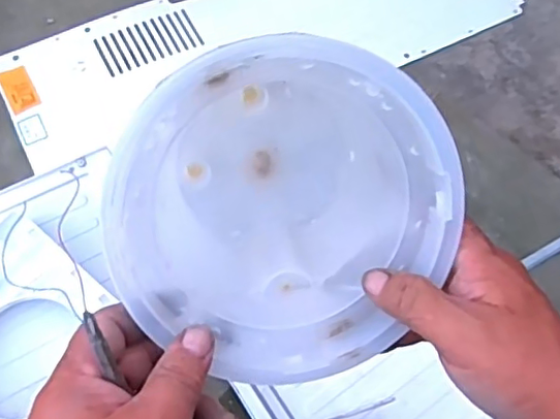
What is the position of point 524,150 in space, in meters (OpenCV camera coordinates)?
(0.362, -0.090, 0.907)

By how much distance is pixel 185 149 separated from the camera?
15.55 inches

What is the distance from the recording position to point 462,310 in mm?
288

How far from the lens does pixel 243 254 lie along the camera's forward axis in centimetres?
41.1

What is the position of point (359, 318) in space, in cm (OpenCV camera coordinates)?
(4.3, 5.8, 33.7)

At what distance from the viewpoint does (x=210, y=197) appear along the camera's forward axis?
0.404 m

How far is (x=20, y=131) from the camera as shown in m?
0.867

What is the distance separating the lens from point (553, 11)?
39.81 inches

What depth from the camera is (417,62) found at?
984 mm

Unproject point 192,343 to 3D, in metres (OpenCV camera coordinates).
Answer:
(-0.042, 0.064, 0.298)

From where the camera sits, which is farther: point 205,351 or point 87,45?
point 87,45

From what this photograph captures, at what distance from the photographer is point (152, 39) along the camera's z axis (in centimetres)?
93.3

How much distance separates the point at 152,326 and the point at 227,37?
0.723m

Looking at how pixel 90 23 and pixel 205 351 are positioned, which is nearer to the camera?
pixel 205 351

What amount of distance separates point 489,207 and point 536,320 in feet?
1.972

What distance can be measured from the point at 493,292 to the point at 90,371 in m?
0.189

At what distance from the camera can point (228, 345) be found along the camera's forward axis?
329mm

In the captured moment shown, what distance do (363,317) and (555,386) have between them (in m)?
0.098

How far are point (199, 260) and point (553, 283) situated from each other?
1.947 ft

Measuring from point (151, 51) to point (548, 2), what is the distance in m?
0.671
